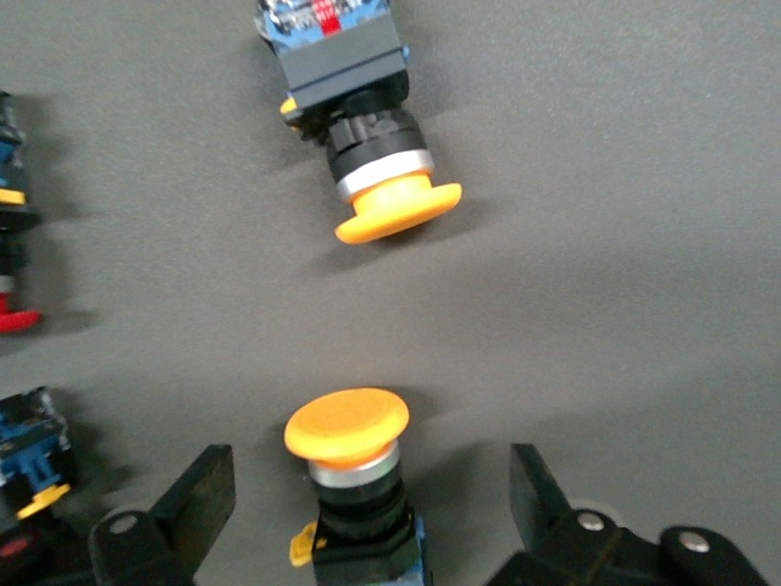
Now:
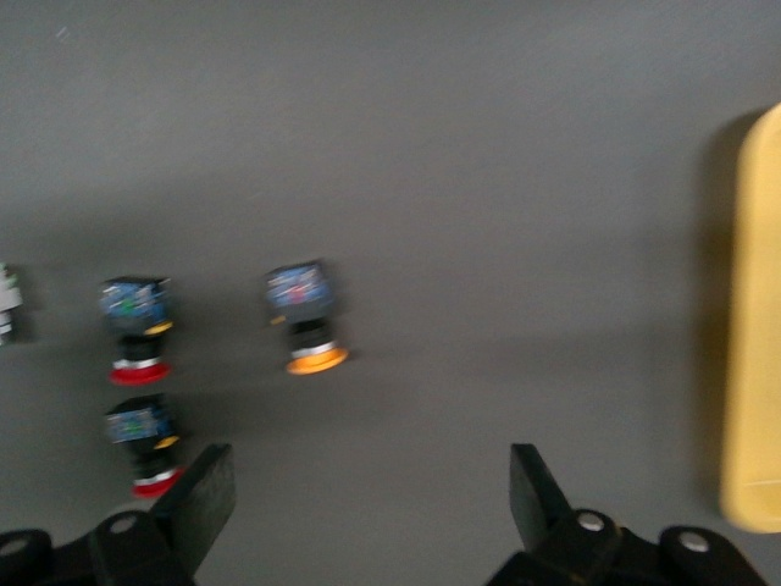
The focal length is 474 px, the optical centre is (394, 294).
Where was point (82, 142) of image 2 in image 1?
out of view
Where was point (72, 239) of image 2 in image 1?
out of view
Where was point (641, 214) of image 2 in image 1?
out of view
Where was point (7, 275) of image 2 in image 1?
out of view
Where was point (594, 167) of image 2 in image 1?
out of view
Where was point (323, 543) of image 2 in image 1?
out of view
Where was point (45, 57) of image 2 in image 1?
out of view
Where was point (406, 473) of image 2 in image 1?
[630, 488]
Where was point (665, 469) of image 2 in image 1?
out of view
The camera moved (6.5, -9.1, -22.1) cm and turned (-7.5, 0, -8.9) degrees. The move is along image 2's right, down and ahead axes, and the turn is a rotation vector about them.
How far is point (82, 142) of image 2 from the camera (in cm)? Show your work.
Same point in image 1: out of view, so can't triangulate
Estimated depth ≈ 33.7 cm
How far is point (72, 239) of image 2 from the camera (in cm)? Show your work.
Same point in image 1: out of view, so can't triangulate
Estimated depth ≈ 35.6 cm
